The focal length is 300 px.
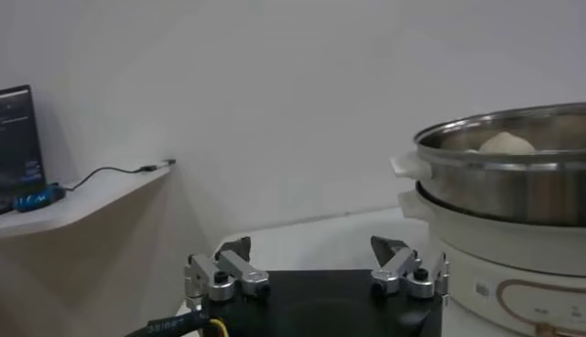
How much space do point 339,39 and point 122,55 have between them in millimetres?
498

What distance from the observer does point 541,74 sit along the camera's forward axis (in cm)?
66.1

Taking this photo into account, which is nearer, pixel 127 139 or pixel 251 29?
pixel 251 29

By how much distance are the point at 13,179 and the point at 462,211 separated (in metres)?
0.92

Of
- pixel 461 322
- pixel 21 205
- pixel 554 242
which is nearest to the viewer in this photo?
pixel 554 242

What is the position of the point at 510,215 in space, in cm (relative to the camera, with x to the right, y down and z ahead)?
(21.5, 4.4, 29.9)

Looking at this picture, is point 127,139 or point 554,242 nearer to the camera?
point 554,242

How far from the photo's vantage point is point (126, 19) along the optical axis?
669 millimetres

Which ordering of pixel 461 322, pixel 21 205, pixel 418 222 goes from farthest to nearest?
pixel 418 222
pixel 21 205
pixel 461 322

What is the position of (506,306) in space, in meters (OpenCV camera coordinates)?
(0.234, 0.150, 0.330)

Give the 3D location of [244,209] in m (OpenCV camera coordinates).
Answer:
(-0.132, 0.096, 0.767)

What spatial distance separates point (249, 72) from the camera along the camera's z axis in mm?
686

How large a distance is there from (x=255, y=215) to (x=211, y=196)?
0.398 ft

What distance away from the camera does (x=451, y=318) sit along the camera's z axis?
15.11 inches

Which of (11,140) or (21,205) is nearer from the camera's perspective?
(21,205)

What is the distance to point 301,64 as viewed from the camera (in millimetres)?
677

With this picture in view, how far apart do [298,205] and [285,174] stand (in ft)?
0.29

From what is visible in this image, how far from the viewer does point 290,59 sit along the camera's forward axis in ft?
2.22

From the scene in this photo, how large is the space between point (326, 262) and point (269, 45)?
18.84 inches

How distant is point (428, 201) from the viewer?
1.276ft

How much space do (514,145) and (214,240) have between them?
677 millimetres

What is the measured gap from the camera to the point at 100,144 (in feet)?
2.43

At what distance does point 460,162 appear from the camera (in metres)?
0.33
